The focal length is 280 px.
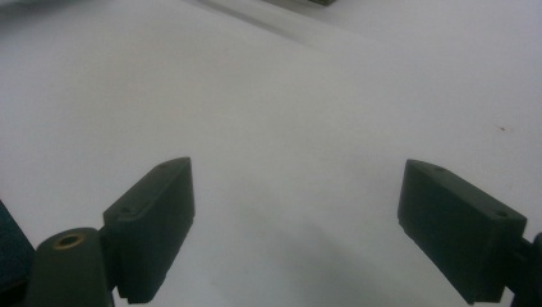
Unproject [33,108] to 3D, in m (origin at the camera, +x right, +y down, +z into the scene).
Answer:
(-0.183, -0.035, 0.213)

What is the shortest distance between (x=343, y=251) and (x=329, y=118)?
0.090 m

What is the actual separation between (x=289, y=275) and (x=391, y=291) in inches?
1.91

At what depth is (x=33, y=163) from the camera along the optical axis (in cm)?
18.2

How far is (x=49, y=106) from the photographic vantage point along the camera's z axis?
0.213 metres

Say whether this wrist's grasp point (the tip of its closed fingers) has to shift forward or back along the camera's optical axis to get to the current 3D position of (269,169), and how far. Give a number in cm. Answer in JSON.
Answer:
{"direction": "forward", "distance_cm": 5.9}

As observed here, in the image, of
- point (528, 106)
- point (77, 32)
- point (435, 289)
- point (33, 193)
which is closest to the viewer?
point (435, 289)

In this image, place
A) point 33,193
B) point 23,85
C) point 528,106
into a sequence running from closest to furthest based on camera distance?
point 33,193, point 528,106, point 23,85

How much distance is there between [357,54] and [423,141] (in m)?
0.094

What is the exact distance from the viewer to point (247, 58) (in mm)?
234

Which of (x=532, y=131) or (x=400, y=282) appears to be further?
(x=532, y=131)

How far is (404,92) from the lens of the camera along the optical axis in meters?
0.203

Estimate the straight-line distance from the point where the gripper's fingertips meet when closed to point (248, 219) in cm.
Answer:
5.5

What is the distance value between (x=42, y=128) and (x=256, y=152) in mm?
159

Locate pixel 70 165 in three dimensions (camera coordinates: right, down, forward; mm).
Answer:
(-130, 8, 180)

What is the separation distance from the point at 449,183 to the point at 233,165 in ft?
0.395

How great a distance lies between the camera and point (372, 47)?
9.21 inches

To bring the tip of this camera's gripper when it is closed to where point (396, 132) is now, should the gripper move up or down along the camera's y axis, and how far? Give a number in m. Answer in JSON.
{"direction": "up", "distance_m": 0.020}

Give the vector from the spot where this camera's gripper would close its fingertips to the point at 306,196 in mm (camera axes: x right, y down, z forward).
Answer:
(12, 18, 47)

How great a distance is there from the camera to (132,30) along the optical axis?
26.8cm

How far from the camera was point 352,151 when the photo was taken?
0.576 feet

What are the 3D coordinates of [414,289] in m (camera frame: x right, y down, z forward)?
(0.068, 0.064, 0.130)

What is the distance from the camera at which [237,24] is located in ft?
0.864

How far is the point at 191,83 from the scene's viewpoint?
21.9 centimetres

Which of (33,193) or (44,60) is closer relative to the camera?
(33,193)

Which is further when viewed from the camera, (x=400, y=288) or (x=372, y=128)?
(x=372, y=128)

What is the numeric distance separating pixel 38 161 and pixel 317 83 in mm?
201
